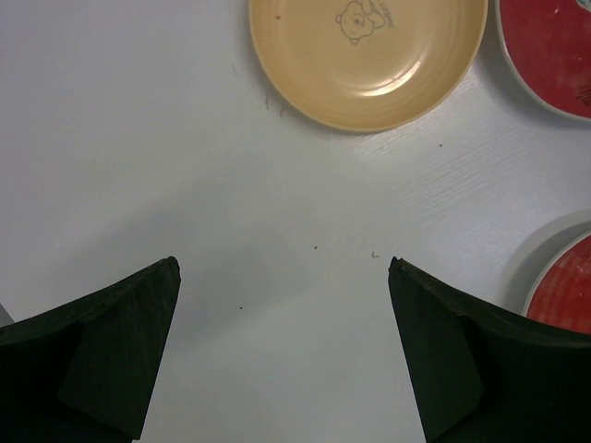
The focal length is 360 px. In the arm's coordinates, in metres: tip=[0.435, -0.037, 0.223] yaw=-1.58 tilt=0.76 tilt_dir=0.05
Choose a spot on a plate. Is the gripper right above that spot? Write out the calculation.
Plate: at (362, 65)
Spot straight below the gripper: (302, 216)
Offset right in the image: about 0.056 m
Offset up in the image: about 0.139 m
Image right, in the arm's axes = (cos(yaw), sin(yaw)) = (cos(-1.58), sin(-1.58)) = (-0.009, -1.000)
Image up, in the arm's axes = (-sin(yaw), cos(yaw)) = (1.000, -0.009)
Move = offset right * image right + offset up * image up = 0.056 * (-0.009, -1.000) + 0.139 * (1.000, -0.009) = (0.138, -0.057) m
Goal = tip + move = (0.435, -0.037) + (0.138, -0.057) = (0.573, -0.094) m
Length of the move = sqrt(0.138^2 + (-0.057)^2) = 0.149 m
Lined up (within 0.02 m)? 0.149 >= 0.02, so no
